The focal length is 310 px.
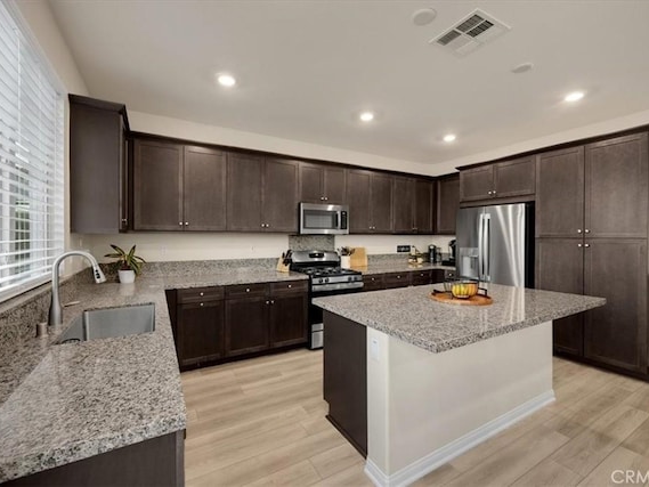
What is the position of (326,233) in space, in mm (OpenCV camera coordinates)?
(23, -133, 4086)

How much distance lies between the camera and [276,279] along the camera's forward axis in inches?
135

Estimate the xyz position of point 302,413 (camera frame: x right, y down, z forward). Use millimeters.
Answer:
(-165, 1266, 2327)

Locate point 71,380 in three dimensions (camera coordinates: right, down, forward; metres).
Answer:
(-0.78, 0.42, 0.94)

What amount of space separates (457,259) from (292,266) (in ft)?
7.30

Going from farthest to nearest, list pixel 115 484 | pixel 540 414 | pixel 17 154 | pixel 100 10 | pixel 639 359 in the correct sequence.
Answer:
pixel 639 359 > pixel 540 414 > pixel 100 10 > pixel 17 154 > pixel 115 484

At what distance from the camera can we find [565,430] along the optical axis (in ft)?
7.11

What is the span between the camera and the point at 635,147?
2960mm

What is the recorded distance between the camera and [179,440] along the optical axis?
79cm

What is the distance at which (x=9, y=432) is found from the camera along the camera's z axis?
2.22ft

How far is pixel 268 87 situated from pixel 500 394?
9.69 ft

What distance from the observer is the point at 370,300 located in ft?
6.75

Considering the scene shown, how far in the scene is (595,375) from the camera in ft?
9.97

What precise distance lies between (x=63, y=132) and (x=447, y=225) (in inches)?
189

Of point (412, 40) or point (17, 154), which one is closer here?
point (17, 154)

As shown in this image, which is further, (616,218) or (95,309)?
(616,218)

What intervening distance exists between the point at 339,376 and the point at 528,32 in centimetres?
253

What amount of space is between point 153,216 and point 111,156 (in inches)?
35.4

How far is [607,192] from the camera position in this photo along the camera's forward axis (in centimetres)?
313

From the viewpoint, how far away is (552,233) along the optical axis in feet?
11.5

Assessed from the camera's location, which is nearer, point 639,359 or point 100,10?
point 100,10

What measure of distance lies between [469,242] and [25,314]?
422 cm

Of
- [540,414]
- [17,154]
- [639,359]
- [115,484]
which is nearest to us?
[115,484]
